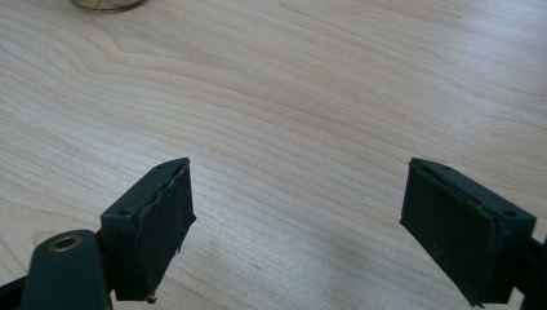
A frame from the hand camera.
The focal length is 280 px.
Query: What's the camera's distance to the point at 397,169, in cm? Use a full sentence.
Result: In this image, the depth of the point at 397,169 is roughly 15.3 centimetres.
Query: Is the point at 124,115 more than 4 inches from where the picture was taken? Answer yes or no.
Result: Yes
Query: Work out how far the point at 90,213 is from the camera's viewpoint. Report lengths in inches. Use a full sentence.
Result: From the lens, the point at 90,213 is about 5.2 inches away.
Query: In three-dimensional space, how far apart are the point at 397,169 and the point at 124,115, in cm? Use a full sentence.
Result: The point at 397,169 and the point at 124,115 sit about 15.9 centimetres from each other.
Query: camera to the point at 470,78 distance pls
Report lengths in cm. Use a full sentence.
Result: Relative to the camera, the point at 470,78 sits at a depth of 19.4 centimetres.
